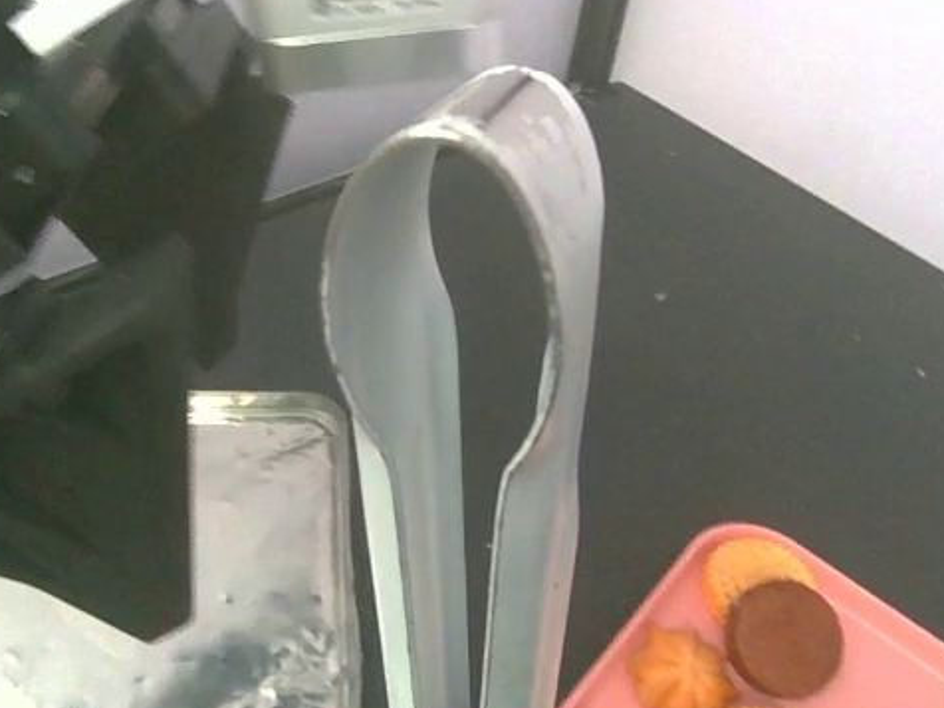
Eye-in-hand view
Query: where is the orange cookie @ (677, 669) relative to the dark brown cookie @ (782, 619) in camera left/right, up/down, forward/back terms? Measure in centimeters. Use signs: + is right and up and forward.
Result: -4, -2, 0
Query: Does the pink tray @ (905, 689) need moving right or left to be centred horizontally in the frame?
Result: left
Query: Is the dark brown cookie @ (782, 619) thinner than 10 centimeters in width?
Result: Yes.
